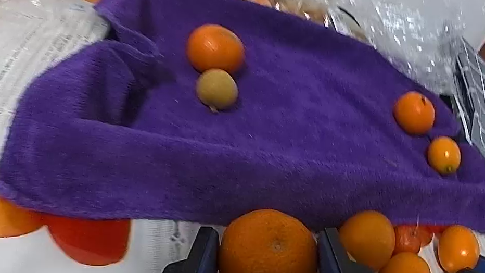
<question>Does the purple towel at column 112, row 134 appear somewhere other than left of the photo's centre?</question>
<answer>No</answer>
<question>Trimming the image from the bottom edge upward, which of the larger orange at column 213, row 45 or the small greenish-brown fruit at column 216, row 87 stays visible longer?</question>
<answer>The larger orange</answer>
